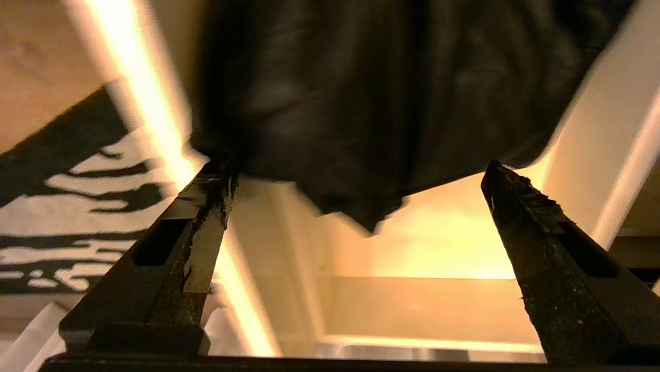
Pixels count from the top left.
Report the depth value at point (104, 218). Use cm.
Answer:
72.2
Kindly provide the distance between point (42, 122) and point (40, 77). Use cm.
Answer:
9.0
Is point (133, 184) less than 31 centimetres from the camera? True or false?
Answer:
false
